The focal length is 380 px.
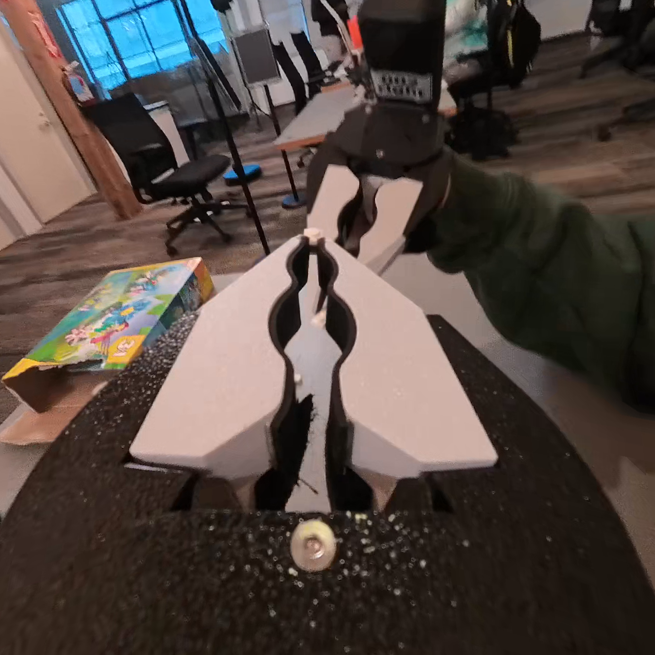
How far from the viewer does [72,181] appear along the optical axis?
427.9cm

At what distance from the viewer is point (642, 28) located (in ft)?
7.045

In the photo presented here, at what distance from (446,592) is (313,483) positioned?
0.335 meters

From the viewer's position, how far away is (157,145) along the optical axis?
6.708ft

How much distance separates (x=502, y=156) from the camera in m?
2.568

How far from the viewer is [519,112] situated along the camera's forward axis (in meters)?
3.222

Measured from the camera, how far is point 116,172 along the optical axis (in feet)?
10.354

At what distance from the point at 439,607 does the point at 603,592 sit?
23mm

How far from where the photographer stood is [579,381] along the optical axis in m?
0.387

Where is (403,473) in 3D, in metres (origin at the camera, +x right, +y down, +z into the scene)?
(0.012, 0.023, 0.069)

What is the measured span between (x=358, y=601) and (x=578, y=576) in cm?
3.0

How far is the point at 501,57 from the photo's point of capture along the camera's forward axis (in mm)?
2532

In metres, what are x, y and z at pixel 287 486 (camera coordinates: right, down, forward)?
(-0.038, 0.139, 0.367)

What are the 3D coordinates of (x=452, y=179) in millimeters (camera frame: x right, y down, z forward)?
(93, -114, 282)

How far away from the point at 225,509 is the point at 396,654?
0.027 m

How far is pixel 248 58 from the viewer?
6.999 feet
